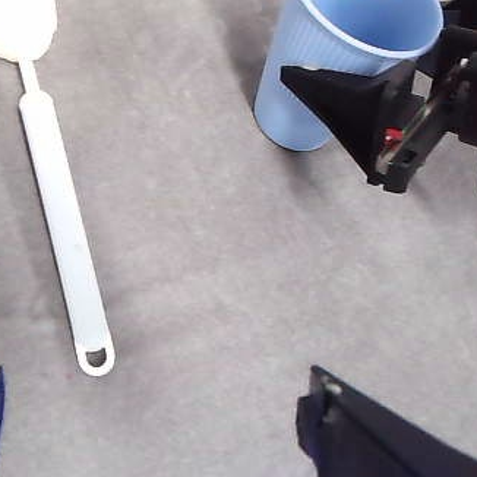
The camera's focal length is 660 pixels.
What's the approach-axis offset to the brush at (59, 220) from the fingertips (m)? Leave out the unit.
0.241
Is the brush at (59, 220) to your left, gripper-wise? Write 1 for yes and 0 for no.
1
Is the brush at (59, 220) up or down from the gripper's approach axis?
down
